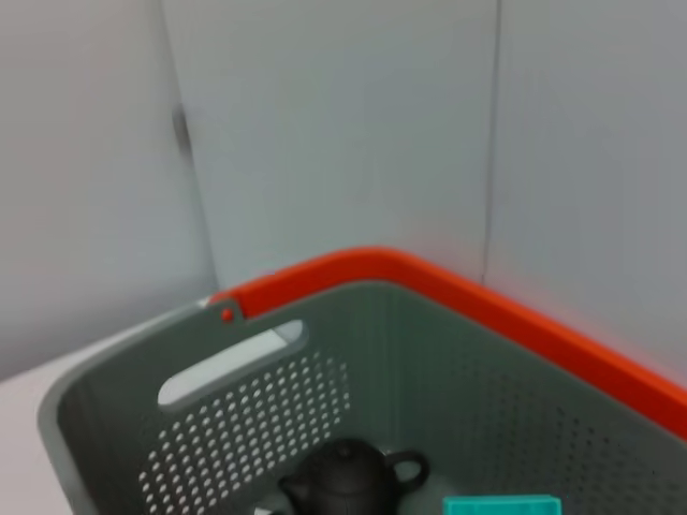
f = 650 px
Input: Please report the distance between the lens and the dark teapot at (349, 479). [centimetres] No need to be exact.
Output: about 46 cm
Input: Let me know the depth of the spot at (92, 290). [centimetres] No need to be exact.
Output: about 75 cm
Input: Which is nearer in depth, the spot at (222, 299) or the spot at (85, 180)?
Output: the spot at (222, 299)
